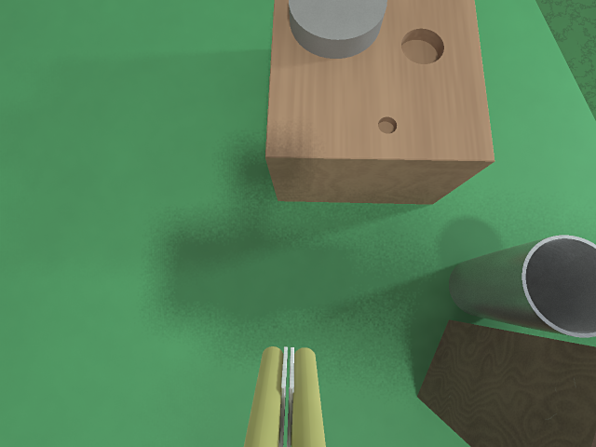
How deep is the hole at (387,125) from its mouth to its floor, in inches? 0.2 inches
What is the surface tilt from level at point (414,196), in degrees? 90 degrees
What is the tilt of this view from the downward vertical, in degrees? 13 degrees
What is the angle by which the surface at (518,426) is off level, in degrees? 90 degrees
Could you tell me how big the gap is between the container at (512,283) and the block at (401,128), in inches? 1.7 inches
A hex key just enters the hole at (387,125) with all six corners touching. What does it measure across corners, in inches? 0.4 inches
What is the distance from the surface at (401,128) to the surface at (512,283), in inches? 3.7 inches
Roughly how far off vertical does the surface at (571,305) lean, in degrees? 2 degrees
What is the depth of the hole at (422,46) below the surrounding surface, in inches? 0.3 inches
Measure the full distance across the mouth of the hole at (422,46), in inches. 0.9 inches
